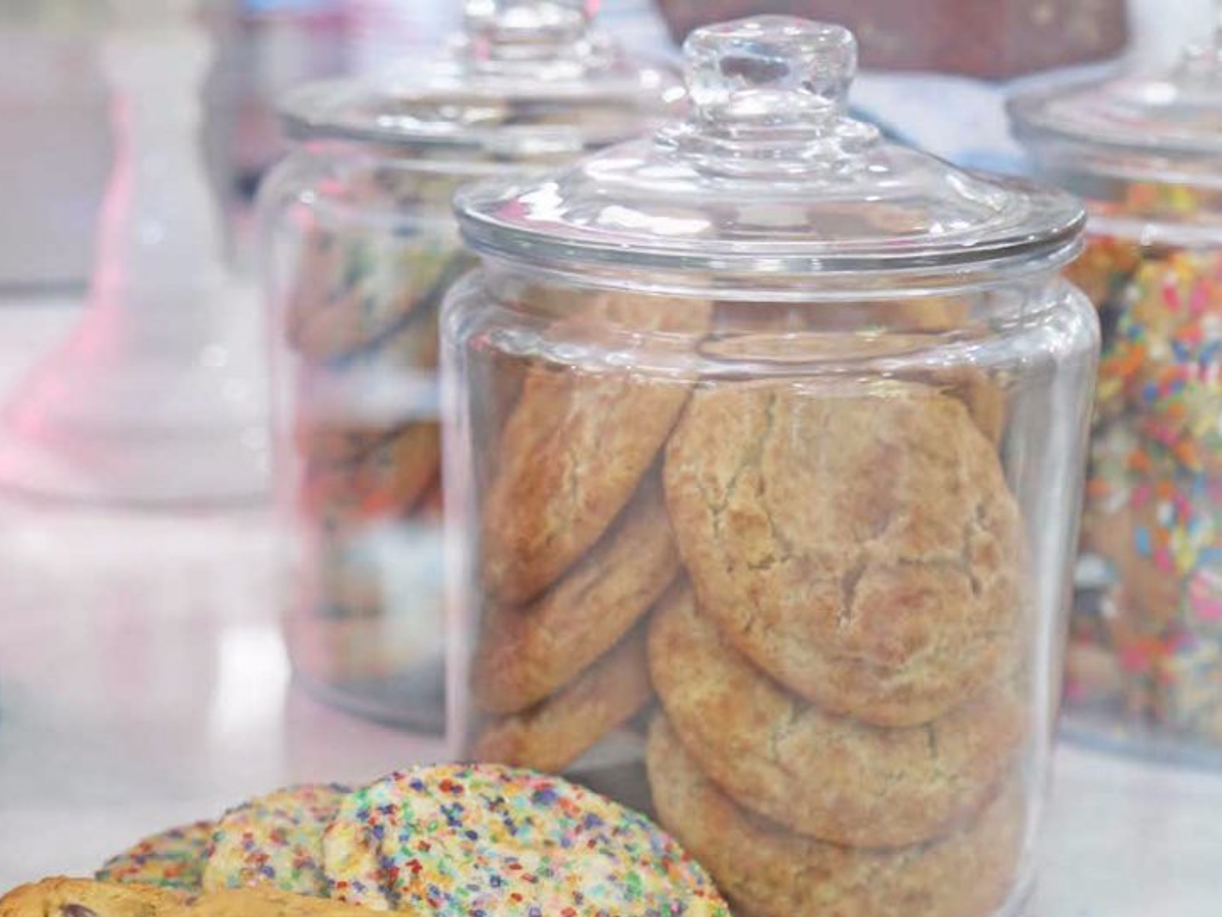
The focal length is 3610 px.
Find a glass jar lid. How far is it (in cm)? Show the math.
Pixel: (770, 182)
Edges: (465, 194), (1075, 200)
Apparent size = √((1075 − 465)² + (200 − 194)²) = 610 px
Real size ≈ 14.4 cm
Distance = focal length × real size ÷ apparent size = 3610 × 14.4 ÷ 610 = 85.2 cm
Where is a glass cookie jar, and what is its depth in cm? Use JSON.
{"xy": [778, 499], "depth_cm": 84.4}
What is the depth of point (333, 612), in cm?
107.1
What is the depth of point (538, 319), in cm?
88.7
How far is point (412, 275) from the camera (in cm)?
101.2
